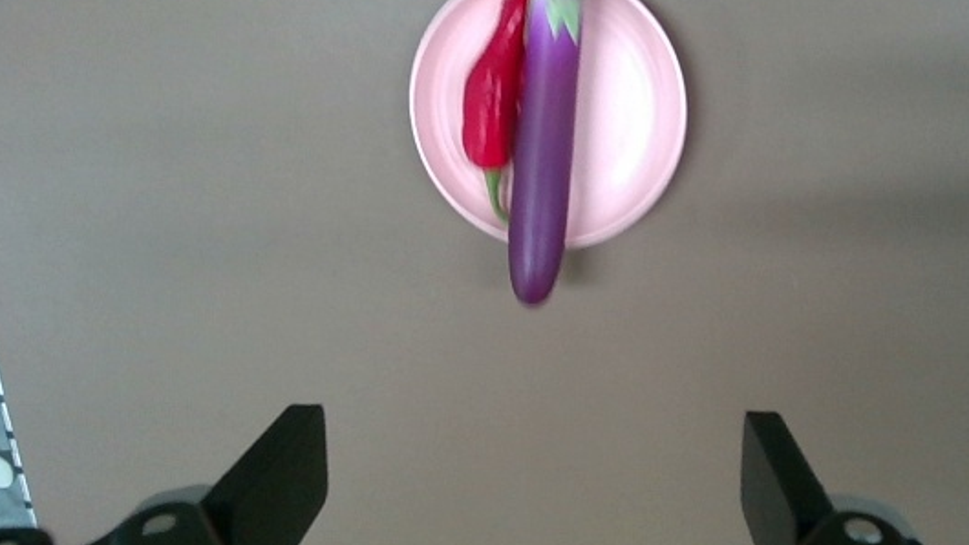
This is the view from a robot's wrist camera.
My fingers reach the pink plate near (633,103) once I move 1.9 inches right, 3.5 inches up and 13.7 inches forward.
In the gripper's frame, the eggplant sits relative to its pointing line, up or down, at 2.4 inches up.
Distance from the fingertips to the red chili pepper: 13.5 inches.
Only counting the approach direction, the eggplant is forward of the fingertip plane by 12.0 inches.
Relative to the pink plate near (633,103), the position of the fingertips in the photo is lower.
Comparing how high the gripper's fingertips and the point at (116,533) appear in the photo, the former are higher.
